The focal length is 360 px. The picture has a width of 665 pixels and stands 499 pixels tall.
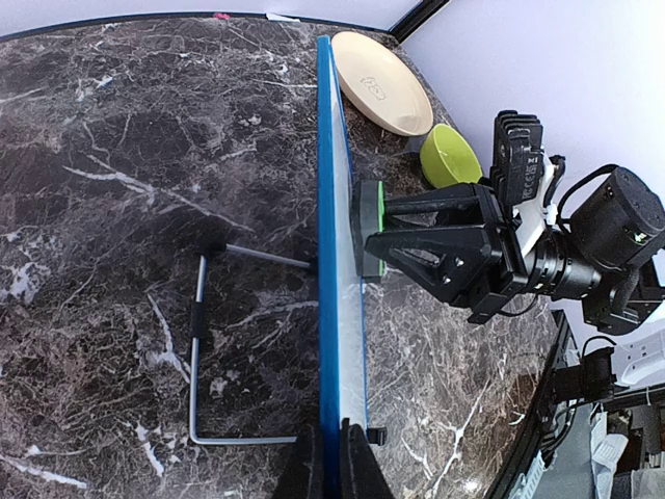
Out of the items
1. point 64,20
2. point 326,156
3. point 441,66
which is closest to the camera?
point 326,156

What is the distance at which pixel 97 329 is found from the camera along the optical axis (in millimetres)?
205

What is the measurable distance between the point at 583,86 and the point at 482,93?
0.712ft

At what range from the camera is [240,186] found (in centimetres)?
31.0

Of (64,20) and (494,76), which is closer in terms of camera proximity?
(64,20)

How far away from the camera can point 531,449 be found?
1.452 ft

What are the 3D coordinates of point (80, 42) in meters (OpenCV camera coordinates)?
(-0.240, -0.206, 0.253)

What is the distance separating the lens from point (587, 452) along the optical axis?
56.8 centimetres

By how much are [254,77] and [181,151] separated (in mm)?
143

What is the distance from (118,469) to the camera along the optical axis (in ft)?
0.585

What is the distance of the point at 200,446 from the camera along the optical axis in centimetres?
21.6

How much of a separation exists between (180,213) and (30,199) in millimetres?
123

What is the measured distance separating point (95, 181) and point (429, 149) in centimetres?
39.9

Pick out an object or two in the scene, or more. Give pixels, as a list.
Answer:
- green bowl (450, 156)
- wire stand (197, 343)

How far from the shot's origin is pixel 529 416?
465mm

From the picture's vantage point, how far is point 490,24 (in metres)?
0.571

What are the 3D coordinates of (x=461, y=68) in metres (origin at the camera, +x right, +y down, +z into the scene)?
(0.296, -0.390, 0.655)

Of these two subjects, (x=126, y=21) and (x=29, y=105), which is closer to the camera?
(x=29, y=105)
